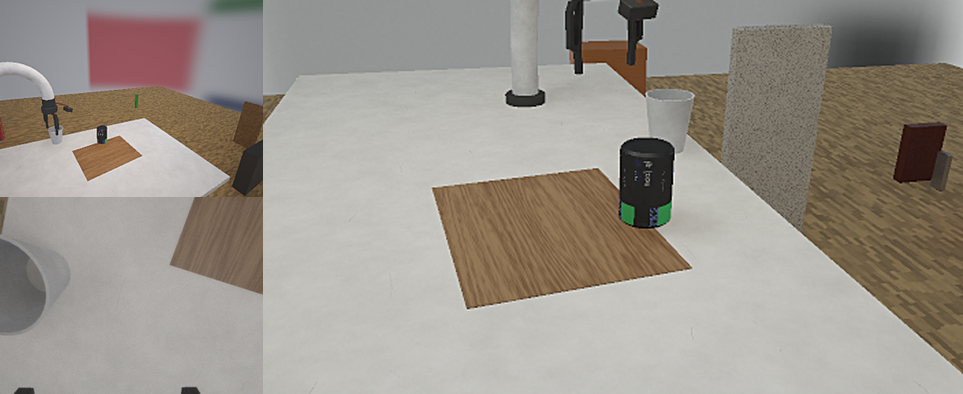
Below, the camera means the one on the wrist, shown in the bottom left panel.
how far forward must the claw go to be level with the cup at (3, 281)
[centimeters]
10.4 cm

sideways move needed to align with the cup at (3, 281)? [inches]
5.0 in left

